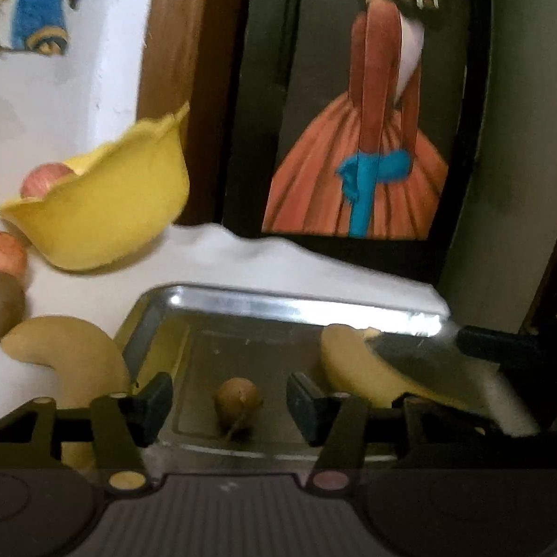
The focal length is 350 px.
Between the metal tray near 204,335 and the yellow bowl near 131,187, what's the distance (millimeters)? 132 millimeters
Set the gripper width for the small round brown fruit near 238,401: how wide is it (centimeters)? 2.7 centimeters
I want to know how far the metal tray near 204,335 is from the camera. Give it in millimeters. 270 millimeters
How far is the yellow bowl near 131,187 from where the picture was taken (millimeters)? 261 millimeters
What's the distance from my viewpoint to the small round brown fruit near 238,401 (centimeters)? 18.2 centimeters
